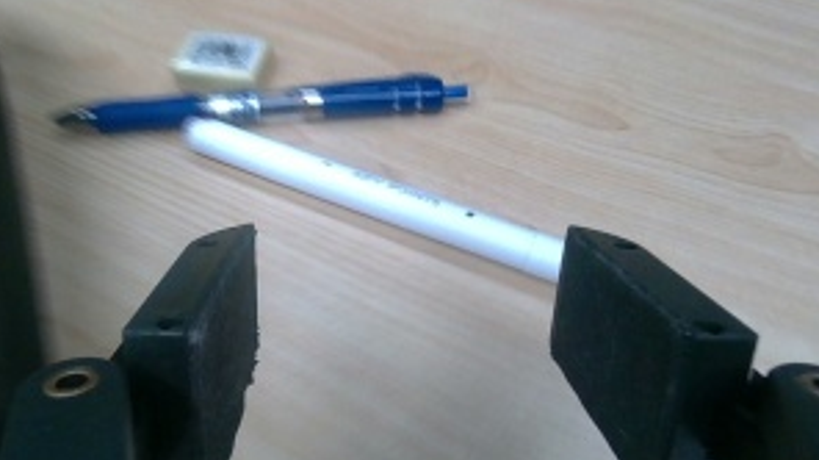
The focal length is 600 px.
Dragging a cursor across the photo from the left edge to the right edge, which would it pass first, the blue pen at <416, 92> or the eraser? the eraser
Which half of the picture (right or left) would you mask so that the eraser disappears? left
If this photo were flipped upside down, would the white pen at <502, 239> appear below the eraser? no
